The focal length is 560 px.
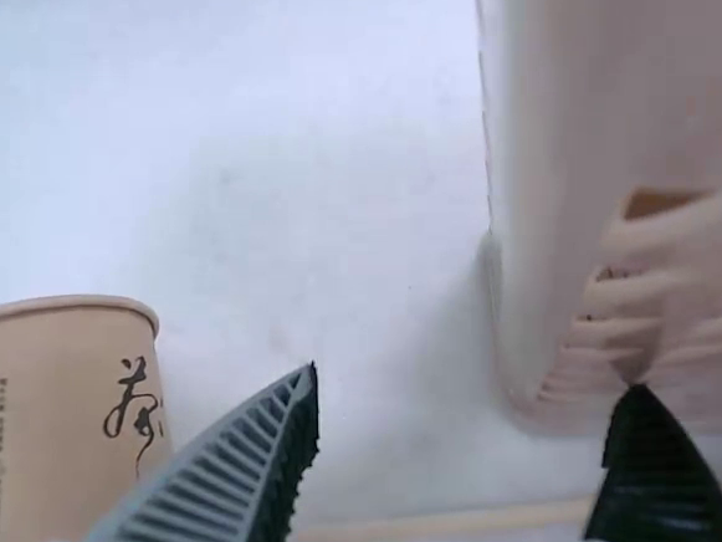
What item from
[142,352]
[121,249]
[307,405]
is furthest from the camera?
[121,249]

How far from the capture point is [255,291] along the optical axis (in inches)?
7.96

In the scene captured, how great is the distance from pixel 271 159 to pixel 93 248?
0.081 meters

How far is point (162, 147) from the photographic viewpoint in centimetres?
23.9

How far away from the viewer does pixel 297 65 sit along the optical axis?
24.0 centimetres

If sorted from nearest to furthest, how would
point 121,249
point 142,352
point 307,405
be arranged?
point 307,405
point 142,352
point 121,249

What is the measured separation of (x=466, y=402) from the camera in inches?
6.74

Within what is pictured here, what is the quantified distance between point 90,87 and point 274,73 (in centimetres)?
9.3

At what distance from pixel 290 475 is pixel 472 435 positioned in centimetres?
8.2

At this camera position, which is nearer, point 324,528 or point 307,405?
point 307,405

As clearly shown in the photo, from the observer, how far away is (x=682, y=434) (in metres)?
0.099

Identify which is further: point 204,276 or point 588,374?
point 204,276

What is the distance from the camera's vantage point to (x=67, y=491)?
0.417 feet

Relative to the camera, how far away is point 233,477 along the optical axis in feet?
0.297

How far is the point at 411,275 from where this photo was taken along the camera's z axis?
0.628ft

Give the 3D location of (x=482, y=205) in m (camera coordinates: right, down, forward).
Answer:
(0.042, -0.023, 0.196)

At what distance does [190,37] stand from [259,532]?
0.239 meters

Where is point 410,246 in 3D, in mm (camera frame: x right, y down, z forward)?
(17, -8, 196)

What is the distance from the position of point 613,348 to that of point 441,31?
163mm

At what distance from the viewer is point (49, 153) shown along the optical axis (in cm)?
25.2

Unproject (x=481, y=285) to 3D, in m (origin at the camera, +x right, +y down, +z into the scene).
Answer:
(0.039, 0.005, 0.185)

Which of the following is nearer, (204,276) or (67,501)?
(67,501)

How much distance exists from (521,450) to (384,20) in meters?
0.179
